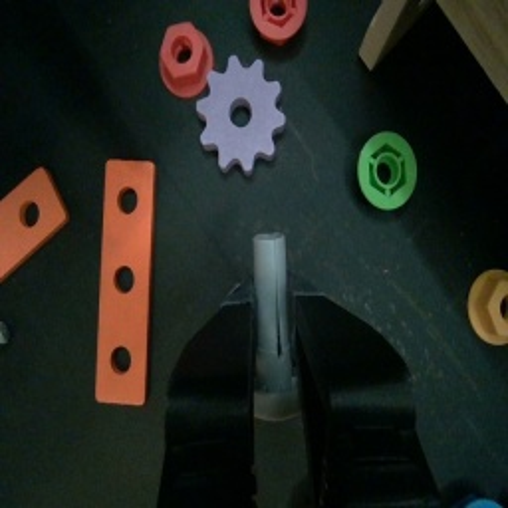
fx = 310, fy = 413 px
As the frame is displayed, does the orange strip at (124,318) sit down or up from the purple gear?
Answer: down
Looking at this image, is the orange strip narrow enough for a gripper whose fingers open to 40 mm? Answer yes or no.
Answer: yes
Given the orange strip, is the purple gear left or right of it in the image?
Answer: right
